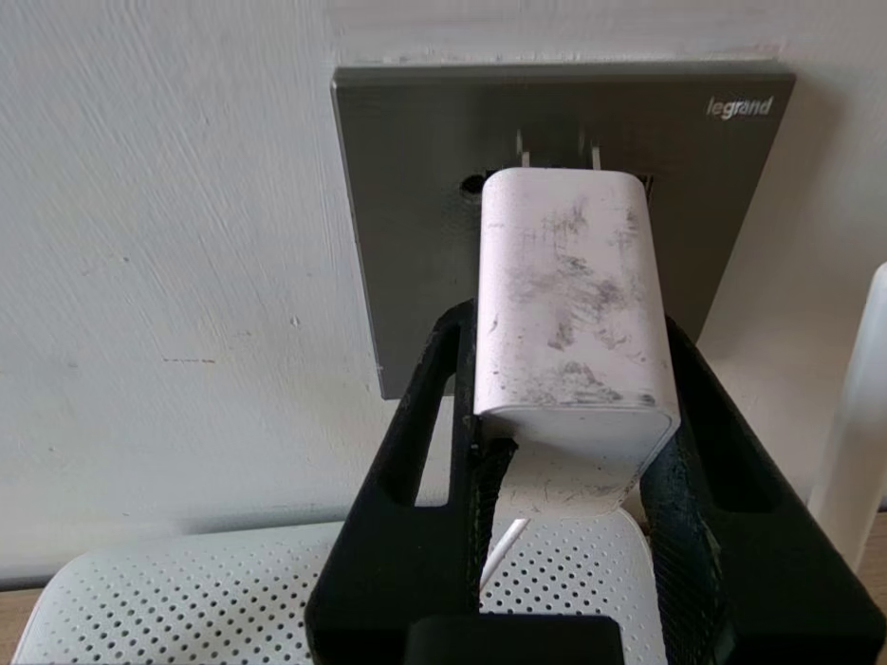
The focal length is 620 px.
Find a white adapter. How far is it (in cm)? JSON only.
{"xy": [570, 293], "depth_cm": 10.1}
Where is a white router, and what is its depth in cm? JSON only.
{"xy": [179, 607], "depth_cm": 20.3}
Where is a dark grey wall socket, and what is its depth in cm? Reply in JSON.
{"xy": [426, 190], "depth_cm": 12.8}
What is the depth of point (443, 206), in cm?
13.1
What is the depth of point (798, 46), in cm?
12.3
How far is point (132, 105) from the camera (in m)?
0.119
